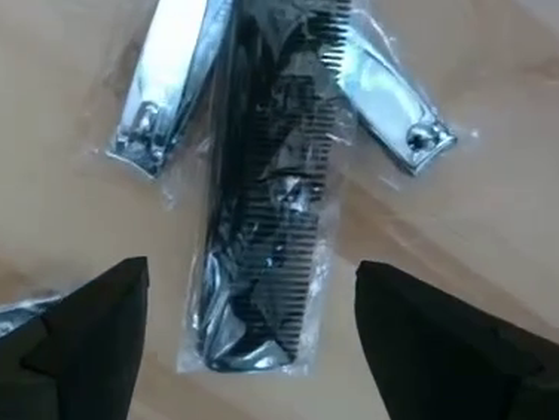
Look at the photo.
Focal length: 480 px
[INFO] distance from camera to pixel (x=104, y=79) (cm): 11.8
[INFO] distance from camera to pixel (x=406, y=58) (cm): 13.6
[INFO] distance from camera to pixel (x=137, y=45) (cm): 11.9
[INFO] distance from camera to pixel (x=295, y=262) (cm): 12.9
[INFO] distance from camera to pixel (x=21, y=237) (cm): 12.0
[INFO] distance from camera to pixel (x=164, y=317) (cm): 13.2
